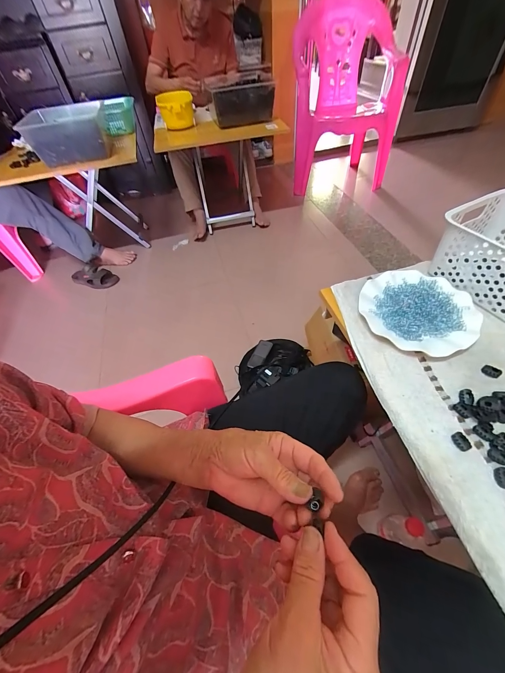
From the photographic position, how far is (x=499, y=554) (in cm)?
27.5

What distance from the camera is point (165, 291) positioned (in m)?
1.78

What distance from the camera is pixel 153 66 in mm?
1724

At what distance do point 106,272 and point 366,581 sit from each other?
5.471ft

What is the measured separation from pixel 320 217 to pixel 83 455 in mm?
1864

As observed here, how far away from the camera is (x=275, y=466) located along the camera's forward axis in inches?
9.83

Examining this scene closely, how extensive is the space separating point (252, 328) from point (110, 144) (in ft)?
4.08

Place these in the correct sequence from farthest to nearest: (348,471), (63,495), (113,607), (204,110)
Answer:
(204,110), (348,471), (63,495), (113,607)

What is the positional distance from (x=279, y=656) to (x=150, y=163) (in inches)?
102.20

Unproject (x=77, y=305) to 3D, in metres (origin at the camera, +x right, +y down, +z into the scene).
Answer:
(-1.119, -0.197, 1.733)

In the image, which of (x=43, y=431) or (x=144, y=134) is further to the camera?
(x=144, y=134)

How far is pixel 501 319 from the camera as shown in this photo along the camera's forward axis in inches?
17.73

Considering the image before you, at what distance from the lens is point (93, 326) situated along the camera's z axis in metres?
1.74

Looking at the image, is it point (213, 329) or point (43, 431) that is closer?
point (43, 431)

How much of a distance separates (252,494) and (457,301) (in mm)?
457

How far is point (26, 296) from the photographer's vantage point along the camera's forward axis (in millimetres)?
1690

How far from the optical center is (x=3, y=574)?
0.19 m

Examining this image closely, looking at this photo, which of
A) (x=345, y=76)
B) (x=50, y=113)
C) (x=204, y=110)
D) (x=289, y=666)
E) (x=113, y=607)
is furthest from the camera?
(x=345, y=76)

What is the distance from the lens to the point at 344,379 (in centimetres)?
48.8

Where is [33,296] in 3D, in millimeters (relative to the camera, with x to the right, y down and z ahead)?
(-1371, -250, 1696)

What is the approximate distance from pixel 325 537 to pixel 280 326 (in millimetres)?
1615

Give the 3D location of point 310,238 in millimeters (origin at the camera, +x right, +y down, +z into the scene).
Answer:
(386, -653, 1802)
